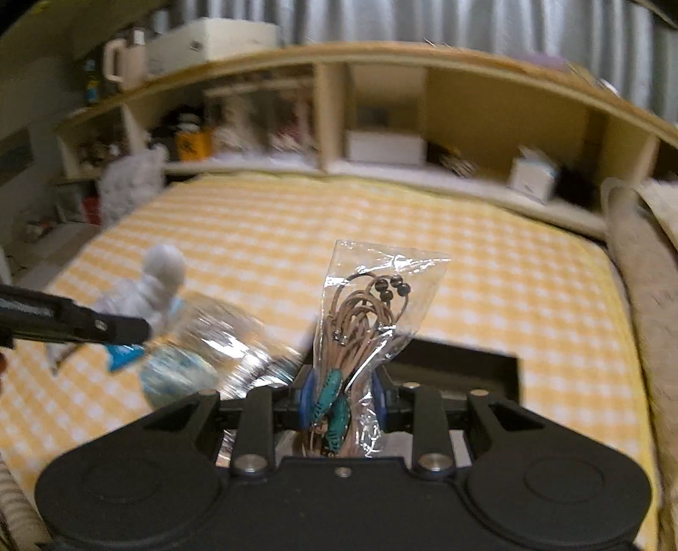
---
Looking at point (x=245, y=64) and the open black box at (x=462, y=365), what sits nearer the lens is the open black box at (x=462, y=365).
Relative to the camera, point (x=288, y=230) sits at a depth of 528 millimetres.
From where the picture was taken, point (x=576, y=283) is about 416 millimetres away.
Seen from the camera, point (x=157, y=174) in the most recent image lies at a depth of 737 millimetres.
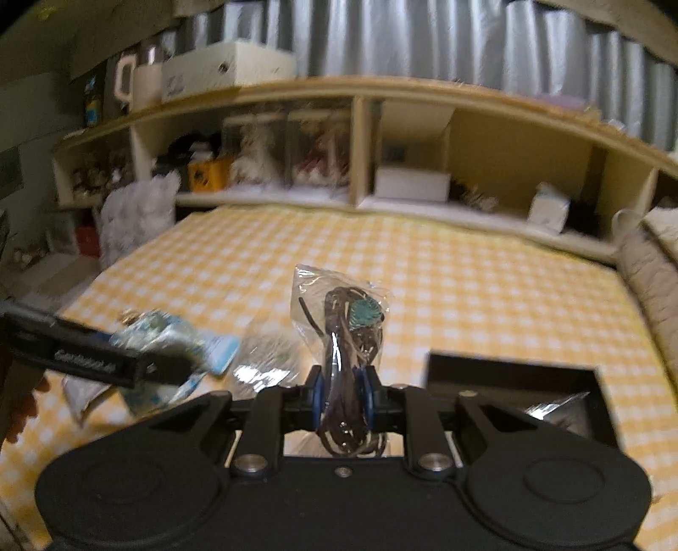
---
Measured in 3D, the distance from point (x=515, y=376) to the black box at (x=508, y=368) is 15 millimetres.
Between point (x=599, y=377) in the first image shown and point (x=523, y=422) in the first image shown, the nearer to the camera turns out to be point (x=523, y=422) in the first image shown.
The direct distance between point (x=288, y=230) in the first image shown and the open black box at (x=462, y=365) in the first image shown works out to 369 millimetres.
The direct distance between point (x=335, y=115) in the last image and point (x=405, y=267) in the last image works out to 391 millimetres.
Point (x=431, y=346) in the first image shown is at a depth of 282 millimetres.
